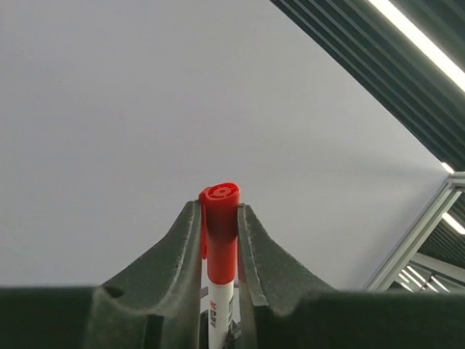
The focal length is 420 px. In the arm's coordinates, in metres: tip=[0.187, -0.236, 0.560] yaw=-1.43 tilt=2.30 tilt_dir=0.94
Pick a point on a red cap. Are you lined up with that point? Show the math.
Red cap: at (221, 195)
Going straight down, the gripper lands at: (222, 210)
Gap right in the picture: about -0.004 m
Gap up in the picture: about -0.004 m
Picture right, in the arm's axes = (cos(yaw), sin(yaw)) = (cos(-1.43), sin(-1.43)) = (0.140, -0.990)
Picture up, in the arm's axes = (-sin(yaw), cos(yaw)) = (0.990, 0.140)
Move = gap right * picture right + gap up * picture up = -0.004 * (0.140, -0.990) + (-0.004) * (0.990, 0.140) = (-0.005, 0.003) m
Target = tip + move = (0.187, -0.236) + (-0.005, 0.003) = (0.182, -0.233) m
Length of the move = sqrt((-0.005)^2 + 0.003^2) = 0.006 m
Lined up (within 0.02 m)? 0.006 < 0.02, so yes
